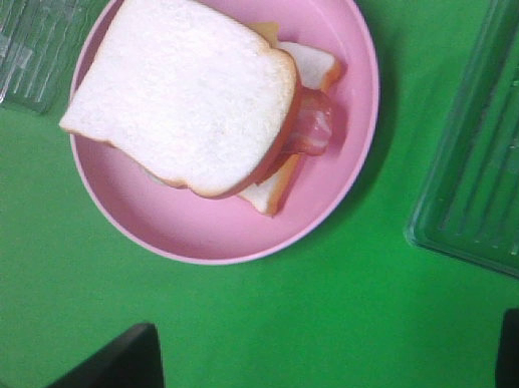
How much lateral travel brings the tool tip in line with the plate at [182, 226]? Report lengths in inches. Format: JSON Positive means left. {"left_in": 3.5}
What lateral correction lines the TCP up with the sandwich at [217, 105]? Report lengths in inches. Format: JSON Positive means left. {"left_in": 2.2}
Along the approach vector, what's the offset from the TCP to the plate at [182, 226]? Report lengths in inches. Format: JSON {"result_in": 8.6}
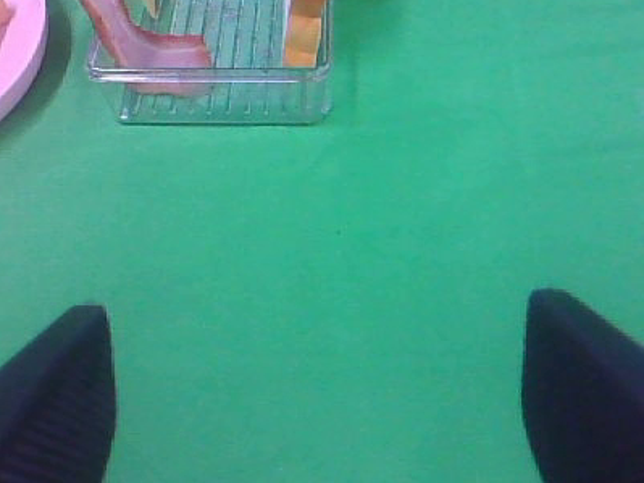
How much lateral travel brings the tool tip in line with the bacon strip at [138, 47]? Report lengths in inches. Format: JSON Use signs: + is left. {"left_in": 3.6}
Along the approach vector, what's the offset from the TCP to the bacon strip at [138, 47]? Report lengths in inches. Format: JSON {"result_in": 14.2}
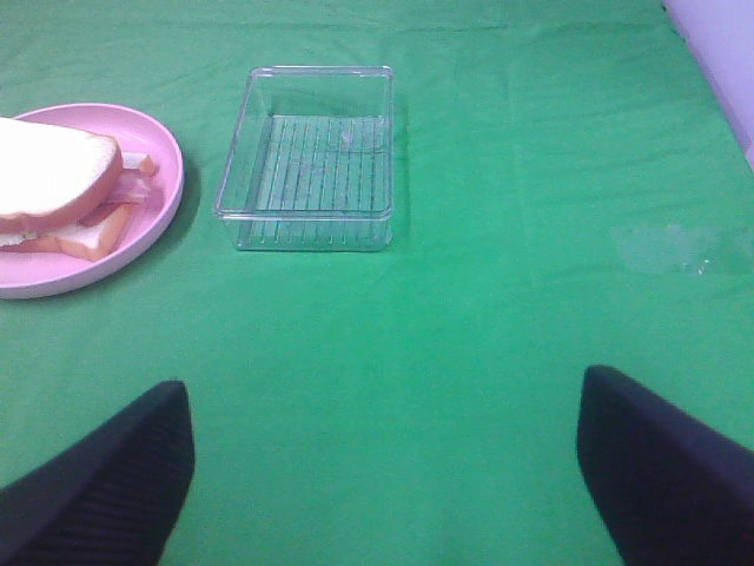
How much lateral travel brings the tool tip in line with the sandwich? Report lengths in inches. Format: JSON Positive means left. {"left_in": 8.5}
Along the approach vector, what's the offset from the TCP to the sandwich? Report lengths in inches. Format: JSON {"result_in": 12.9}
